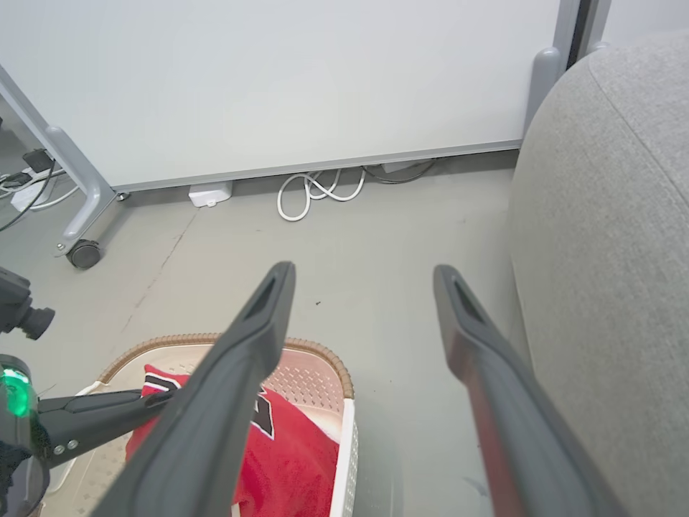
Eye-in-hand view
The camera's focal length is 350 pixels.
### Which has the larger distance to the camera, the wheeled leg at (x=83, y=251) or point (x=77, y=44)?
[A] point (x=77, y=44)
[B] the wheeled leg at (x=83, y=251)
[B]

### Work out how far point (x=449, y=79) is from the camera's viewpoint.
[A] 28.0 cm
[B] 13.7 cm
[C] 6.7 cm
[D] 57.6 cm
[D]

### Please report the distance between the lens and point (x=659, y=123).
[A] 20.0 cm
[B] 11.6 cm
[A]

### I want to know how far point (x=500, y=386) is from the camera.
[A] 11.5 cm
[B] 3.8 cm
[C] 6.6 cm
[C]

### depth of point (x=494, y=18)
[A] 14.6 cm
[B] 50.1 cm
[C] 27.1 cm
[B]

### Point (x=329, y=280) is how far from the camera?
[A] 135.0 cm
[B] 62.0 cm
[B]

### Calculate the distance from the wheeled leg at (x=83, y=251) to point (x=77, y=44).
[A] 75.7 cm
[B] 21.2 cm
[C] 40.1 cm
[C]

